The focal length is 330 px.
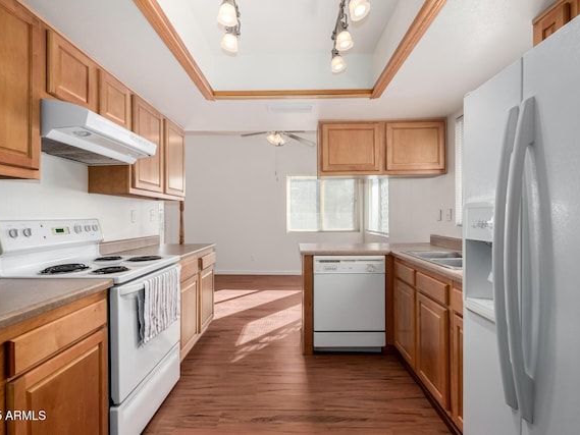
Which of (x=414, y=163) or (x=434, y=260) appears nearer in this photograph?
(x=434, y=260)

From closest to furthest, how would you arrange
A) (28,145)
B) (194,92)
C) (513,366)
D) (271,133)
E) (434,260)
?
(513,366) → (28,145) → (434,260) → (194,92) → (271,133)

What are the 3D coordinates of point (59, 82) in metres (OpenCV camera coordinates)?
(-1.16, -0.69, 1.71)

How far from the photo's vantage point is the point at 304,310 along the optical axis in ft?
9.64

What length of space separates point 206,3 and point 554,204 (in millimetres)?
2376

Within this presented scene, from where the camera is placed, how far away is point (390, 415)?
79.4 inches

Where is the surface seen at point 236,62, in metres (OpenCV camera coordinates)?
(-0.45, -1.32, 2.84)

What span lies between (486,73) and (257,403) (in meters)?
2.70

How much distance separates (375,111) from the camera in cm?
308

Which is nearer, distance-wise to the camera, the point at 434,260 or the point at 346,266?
the point at 434,260

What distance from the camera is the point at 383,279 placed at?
2.87 m

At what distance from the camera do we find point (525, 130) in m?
0.84

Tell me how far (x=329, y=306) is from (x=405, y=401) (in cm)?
96

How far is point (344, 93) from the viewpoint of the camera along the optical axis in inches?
106

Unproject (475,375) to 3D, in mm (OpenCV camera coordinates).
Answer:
(671, 571, 1173)

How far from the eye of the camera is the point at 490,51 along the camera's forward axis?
1906mm

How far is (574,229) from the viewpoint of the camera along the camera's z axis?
73 centimetres

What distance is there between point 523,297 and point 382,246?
2.42m

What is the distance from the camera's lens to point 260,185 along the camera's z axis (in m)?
6.67

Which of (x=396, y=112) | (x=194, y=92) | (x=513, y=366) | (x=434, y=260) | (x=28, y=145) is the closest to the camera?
(x=513, y=366)

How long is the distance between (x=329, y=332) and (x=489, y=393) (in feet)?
6.24

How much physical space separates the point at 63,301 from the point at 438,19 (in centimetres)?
206
